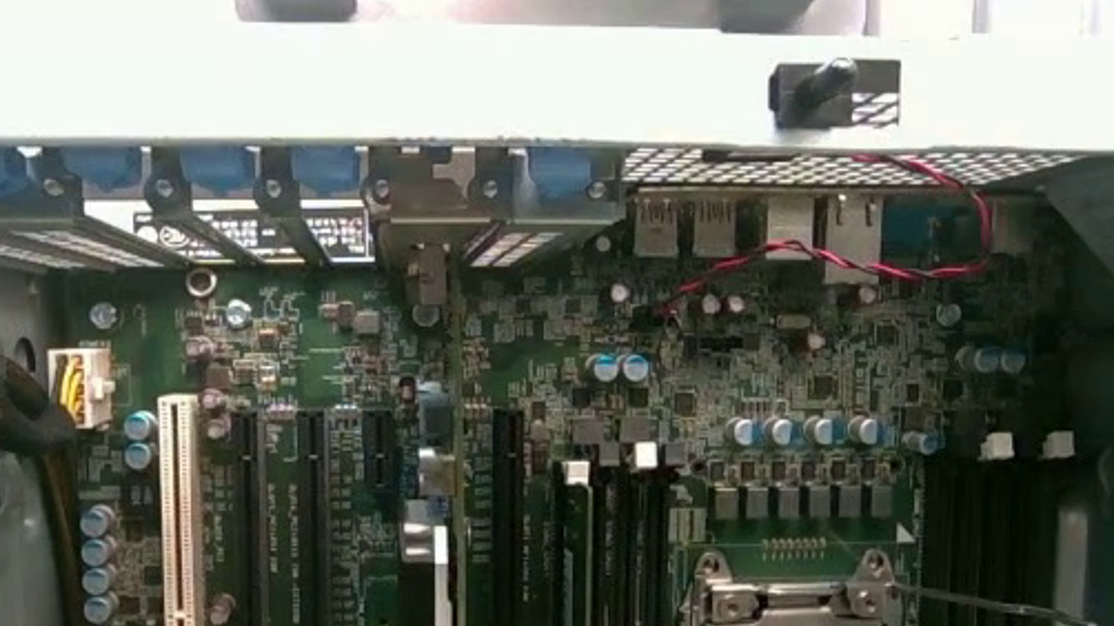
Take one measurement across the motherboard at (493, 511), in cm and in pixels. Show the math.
Actual size ≈ 27.5 cm
Endpoints: (83, 503), (926, 521)
Apparent size = √((926 - 83)² + (521 - 503)²) = 843 px
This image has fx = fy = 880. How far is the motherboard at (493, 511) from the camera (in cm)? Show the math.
Distance = focal length × actual size / apparent size = 880 × 27.5 / 843 = 28.7 cm
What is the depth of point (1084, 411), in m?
0.279
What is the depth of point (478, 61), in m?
0.124
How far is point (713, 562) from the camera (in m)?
0.285
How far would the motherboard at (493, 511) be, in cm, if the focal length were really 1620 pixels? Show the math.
Distance = focal length × actual size / apparent size = 1620 × 27.5 / 843 = 52.8 cm
